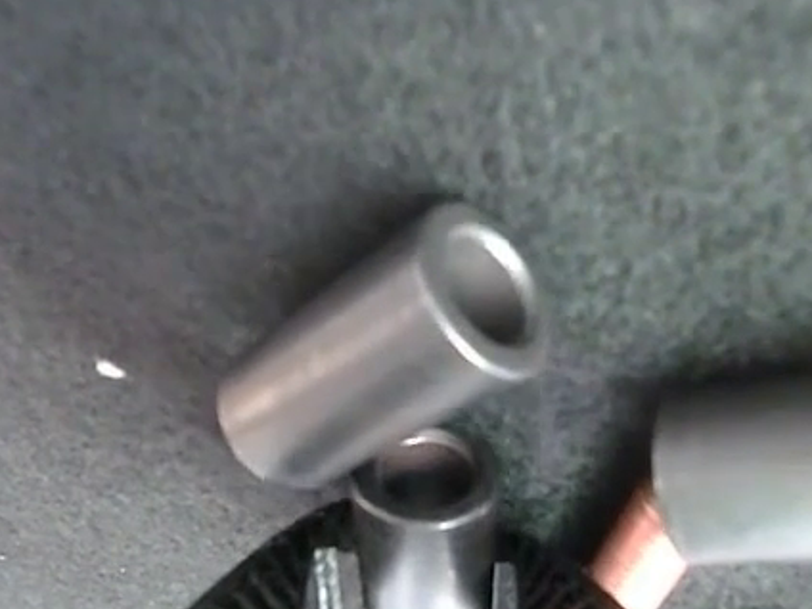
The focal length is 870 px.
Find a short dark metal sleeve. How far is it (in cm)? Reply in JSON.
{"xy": [422, 523], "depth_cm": 10.6}
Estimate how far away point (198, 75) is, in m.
0.09
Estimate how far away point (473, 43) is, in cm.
8.3
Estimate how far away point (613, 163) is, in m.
0.09
